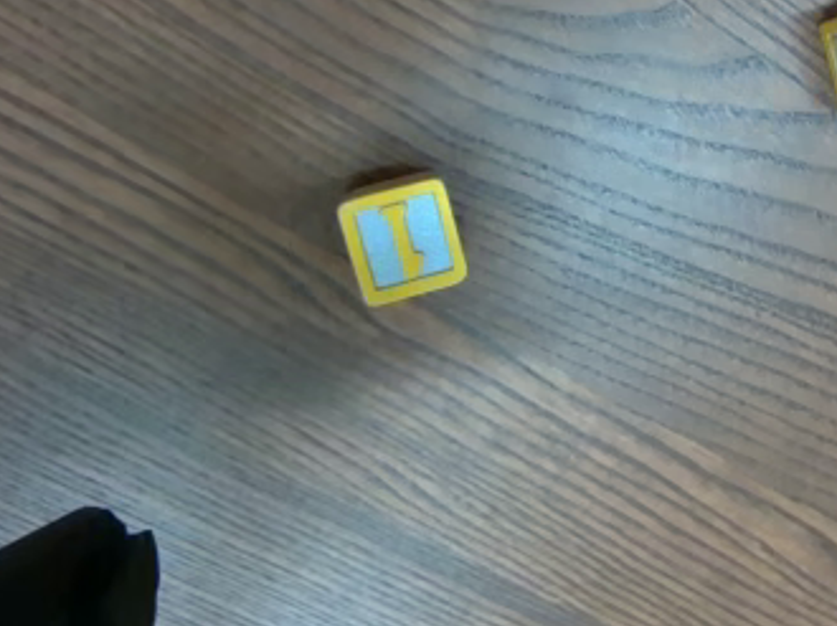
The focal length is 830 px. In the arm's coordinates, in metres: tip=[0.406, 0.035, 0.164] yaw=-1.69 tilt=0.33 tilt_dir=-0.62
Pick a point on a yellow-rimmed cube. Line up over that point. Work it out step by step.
Yellow-rimmed cube: pixel (396, 224)
Going straight down, the gripper lands at: (443, 287)
Error right in the image ≈ -0.014 m
Error up in the image ≈ 0.025 m
Image right, in the arm's axes = (cos(yaw), sin(yaw)) = (cos(-1.69), sin(-1.69)) = (-0.119, -0.993)
Image up, in the arm's axes = (-sin(yaw), cos(yaw)) = (0.993, -0.119)
Move = error right × image right + error up × image up = -0.014 × (-0.119, -0.993) + 0.025 × (0.993, -0.119) = (0.026, 0.011) m
Goal = tip + move = (0.406, 0.035) + (0.026, 0.011) = (0.432, 0.046) m
Length of the move = √(0.026² + 0.011²) = 0.028 m
Lined up to begin with (within 0.02 m)? 0.028 ≥ 0.02, so no
